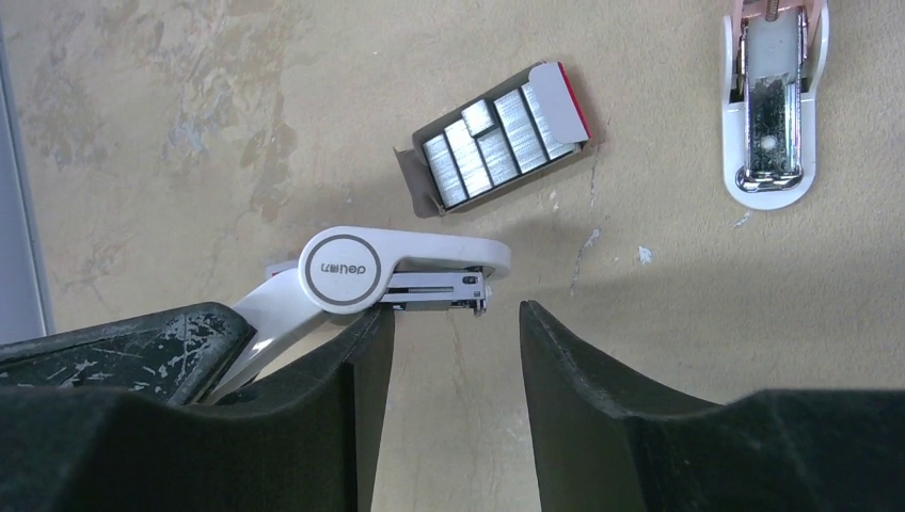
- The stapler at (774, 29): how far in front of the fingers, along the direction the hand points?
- Looks like 6.5 cm.
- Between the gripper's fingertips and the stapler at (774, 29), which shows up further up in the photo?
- In the photo, the stapler at (774, 29) appears further up.
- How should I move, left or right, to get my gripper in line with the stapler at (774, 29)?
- Right for the stapler at (774, 29).
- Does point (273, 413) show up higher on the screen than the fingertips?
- No.
